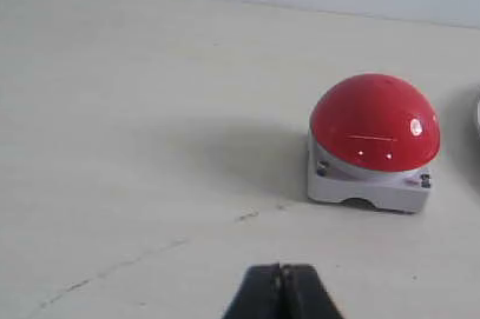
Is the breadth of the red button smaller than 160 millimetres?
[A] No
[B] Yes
[B] Yes
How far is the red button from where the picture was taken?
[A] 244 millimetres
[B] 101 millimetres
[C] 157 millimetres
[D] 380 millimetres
[D] 380 millimetres
